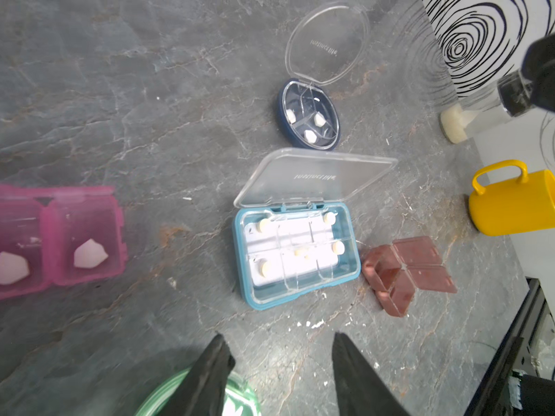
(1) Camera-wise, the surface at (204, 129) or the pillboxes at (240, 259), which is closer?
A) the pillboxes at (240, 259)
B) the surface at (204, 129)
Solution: A) the pillboxes at (240, 259)
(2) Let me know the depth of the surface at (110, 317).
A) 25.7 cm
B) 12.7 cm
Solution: B) 12.7 cm
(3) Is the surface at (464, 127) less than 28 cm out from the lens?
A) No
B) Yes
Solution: A) No
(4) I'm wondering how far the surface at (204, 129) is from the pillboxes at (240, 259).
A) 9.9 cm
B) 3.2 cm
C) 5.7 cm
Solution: A) 9.9 cm
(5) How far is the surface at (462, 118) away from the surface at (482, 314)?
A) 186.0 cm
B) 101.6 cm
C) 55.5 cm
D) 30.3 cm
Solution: D) 30.3 cm
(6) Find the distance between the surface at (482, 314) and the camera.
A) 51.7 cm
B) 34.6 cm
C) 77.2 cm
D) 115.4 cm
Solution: B) 34.6 cm
